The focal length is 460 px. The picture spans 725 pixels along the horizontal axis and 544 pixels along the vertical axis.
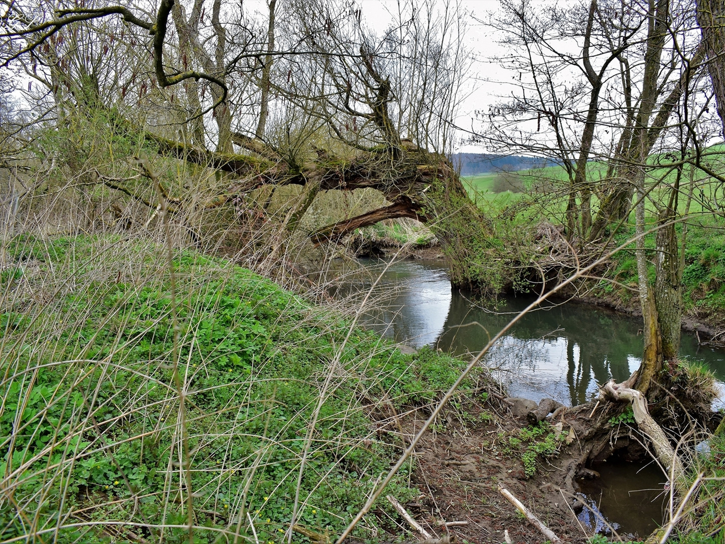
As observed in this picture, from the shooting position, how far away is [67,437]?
169 cm

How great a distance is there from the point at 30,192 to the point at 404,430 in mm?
4278

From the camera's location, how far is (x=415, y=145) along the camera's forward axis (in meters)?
10.8

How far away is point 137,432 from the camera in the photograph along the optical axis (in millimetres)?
2767

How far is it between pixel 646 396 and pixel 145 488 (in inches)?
233

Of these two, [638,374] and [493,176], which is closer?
[638,374]

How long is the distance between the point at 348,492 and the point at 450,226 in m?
8.33

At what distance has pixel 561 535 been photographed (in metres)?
3.70

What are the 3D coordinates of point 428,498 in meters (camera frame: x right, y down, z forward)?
(0.55, 1.87, 3.76)

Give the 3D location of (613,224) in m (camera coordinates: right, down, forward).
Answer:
(5.14, -0.96, 9.16)

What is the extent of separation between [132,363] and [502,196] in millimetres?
9708

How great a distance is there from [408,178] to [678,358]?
267 inches

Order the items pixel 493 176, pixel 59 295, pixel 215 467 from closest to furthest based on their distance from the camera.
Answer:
pixel 215 467 < pixel 59 295 < pixel 493 176

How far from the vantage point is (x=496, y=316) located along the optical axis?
491 inches

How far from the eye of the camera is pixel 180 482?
2037mm

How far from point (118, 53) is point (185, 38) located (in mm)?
1226

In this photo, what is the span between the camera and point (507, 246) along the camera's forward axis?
918cm

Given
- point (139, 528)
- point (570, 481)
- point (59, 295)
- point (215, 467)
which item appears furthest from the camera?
point (570, 481)

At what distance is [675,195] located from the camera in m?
4.75

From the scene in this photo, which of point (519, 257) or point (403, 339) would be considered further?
point (403, 339)

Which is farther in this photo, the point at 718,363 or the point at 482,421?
the point at 718,363

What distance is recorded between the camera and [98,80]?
780 cm

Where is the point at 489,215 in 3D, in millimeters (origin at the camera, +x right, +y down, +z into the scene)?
(3037, -1351, 10799)
